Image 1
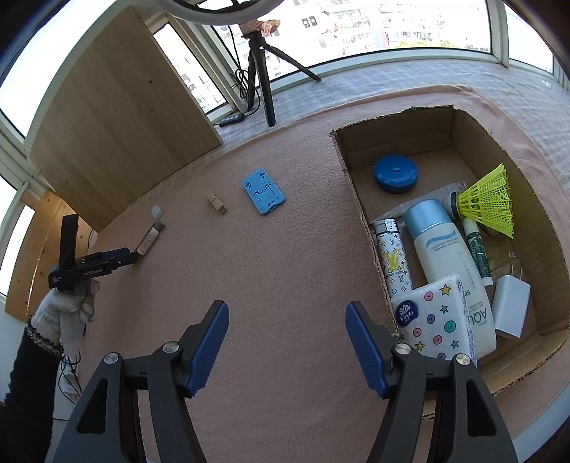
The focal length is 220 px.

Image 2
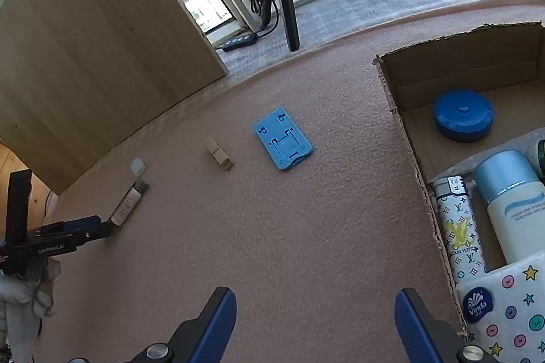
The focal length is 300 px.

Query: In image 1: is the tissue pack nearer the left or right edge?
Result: Right
